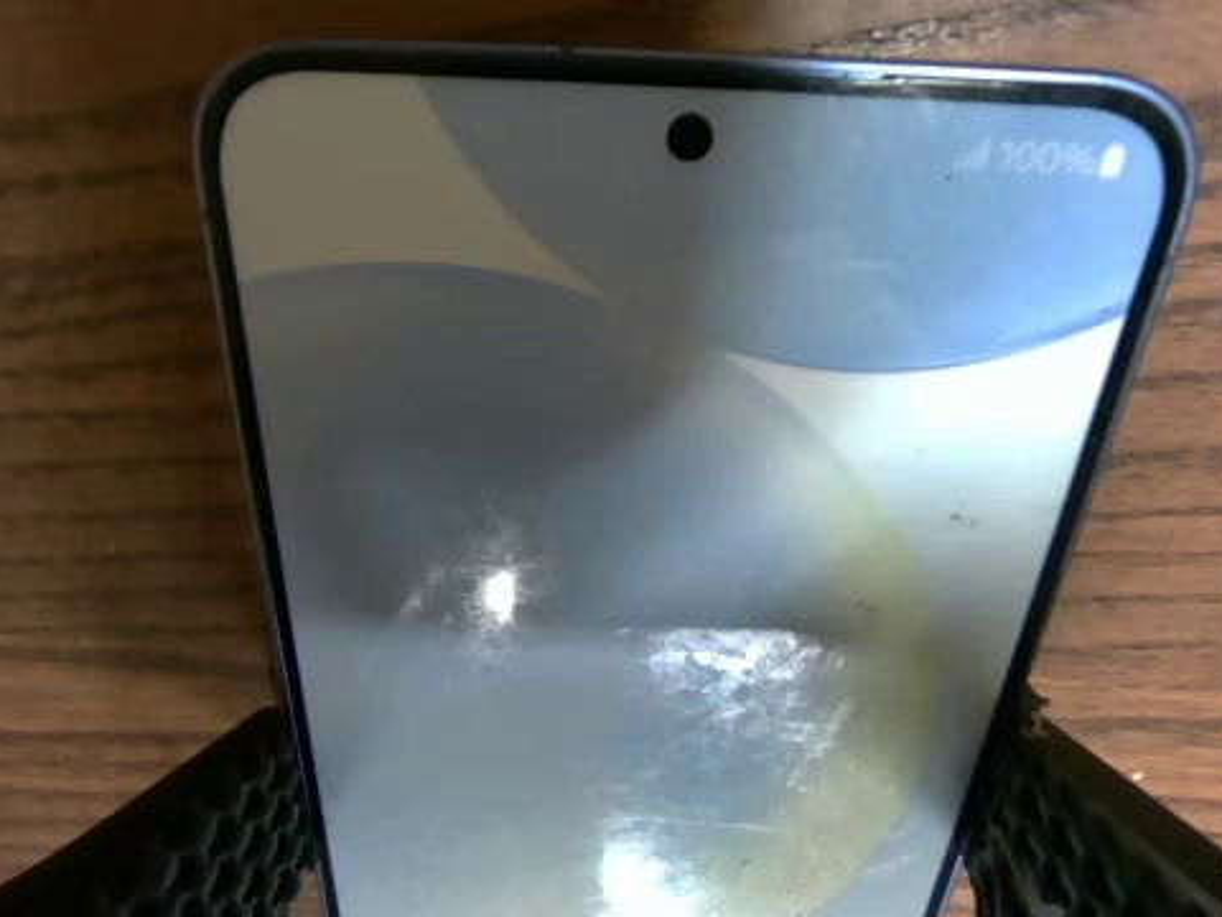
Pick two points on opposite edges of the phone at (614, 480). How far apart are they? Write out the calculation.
Real span: about 7.4 cm
Edge pixels: (250, 480), (1093, 480)
Span in pixels = 1093 - 250 = 843 px
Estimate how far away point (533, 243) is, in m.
0.063
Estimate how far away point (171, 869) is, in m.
0.065
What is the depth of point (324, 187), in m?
0.062
